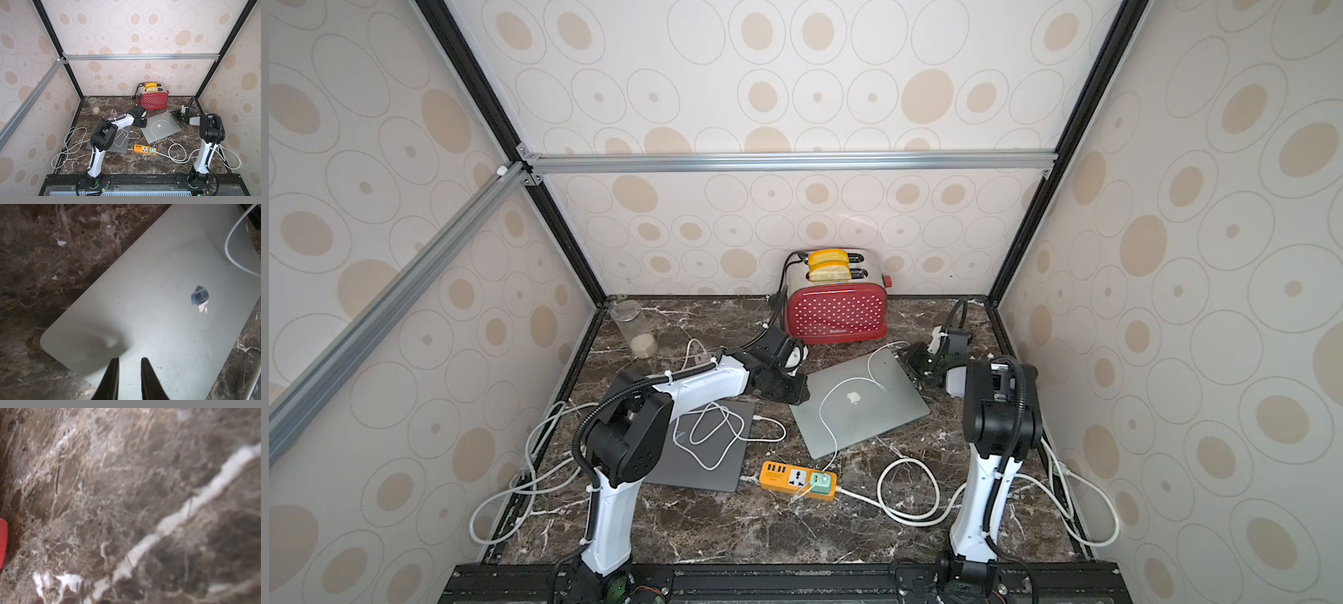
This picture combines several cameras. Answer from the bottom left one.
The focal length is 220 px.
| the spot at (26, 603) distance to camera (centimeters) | 12.7 |
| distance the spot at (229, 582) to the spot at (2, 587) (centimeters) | 14.9 |
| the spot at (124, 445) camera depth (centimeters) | 11.1 |
